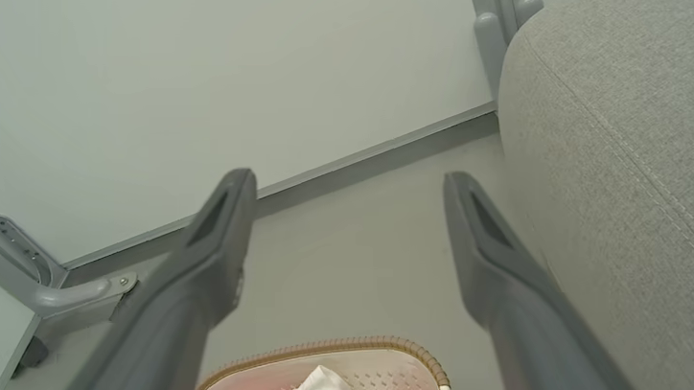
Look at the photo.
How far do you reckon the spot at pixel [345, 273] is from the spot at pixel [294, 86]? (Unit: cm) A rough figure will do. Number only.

31

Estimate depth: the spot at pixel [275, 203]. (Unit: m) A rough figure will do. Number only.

0.98

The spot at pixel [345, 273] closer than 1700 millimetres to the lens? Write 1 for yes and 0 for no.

1

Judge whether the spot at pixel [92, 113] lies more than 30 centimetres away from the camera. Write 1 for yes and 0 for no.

1

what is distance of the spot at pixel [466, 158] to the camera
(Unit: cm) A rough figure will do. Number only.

84

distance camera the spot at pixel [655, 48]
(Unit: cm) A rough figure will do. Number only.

32

